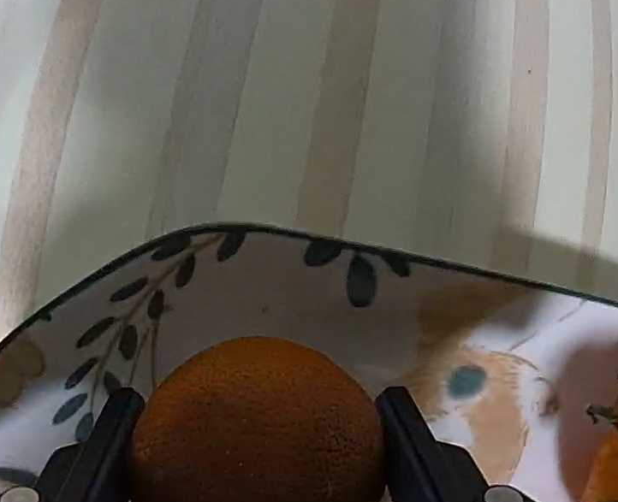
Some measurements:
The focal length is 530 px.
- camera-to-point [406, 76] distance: 15 centimeters
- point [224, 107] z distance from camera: 14 centimeters
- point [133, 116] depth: 13 centimeters
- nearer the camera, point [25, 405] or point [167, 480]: point [167, 480]
